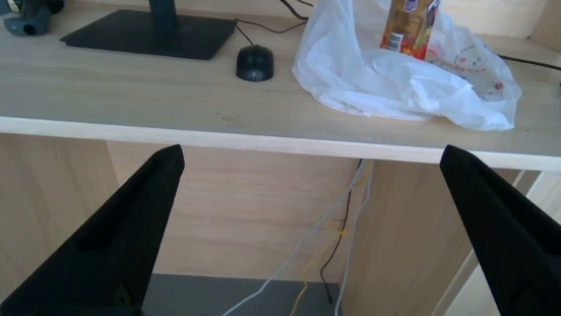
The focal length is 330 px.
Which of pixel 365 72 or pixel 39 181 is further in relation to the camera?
pixel 39 181

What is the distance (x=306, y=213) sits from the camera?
3.330 ft

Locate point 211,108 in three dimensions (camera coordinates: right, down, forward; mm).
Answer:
(-76, -54, 371)

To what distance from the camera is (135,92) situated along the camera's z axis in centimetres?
38.8

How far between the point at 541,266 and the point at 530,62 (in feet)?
2.150

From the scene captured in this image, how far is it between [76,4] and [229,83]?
460 millimetres

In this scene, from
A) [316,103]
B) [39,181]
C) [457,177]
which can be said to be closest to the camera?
[457,177]

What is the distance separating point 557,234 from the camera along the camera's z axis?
8.1 centimetres

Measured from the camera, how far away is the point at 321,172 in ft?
3.013

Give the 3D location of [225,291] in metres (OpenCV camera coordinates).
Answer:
(-0.198, 0.476, 1.172)

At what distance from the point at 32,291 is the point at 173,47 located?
483 mm

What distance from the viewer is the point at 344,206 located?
0.979 metres

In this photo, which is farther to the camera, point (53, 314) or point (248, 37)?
point (248, 37)

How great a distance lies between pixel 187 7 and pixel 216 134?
49.4 cm

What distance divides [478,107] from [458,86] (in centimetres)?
2.8

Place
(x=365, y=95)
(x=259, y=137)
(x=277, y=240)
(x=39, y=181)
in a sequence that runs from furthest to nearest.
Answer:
(x=277, y=240), (x=39, y=181), (x=365, y=95), (x=259, y=137)

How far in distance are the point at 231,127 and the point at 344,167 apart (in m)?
0.612

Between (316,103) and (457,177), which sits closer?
(457,177)

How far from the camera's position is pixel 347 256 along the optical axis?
1.072 m

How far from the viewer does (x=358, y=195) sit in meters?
0.937

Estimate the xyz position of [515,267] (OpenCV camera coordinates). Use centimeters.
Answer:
(6.2, 2.9, 8.4)

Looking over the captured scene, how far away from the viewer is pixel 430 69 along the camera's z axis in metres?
0.315

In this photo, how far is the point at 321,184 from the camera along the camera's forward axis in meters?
0.945
